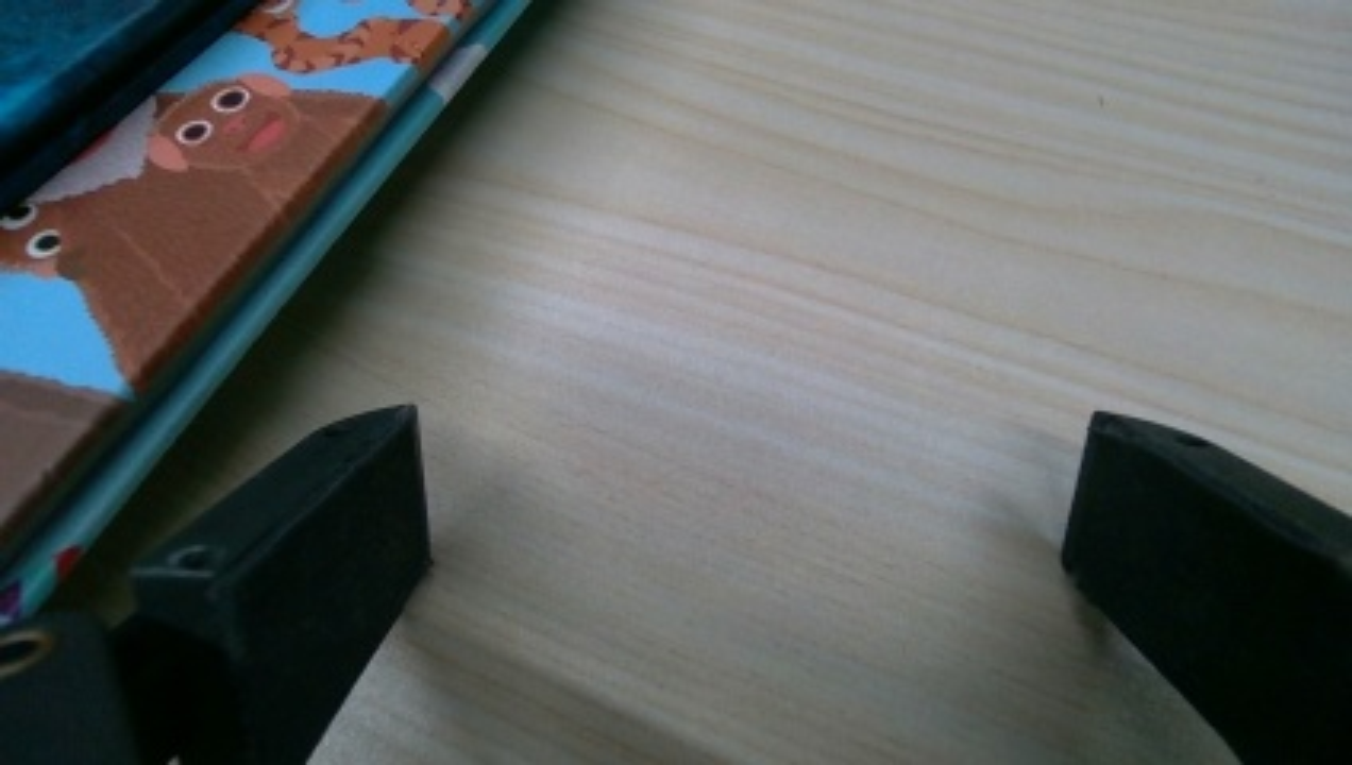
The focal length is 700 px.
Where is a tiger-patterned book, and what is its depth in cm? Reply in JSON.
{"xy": [161, 247], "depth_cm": 8.3}
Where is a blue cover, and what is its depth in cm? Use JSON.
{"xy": [90, 52], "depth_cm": 9.0}
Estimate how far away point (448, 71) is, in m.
0.109
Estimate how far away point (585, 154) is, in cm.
13.4
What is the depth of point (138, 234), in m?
0.083
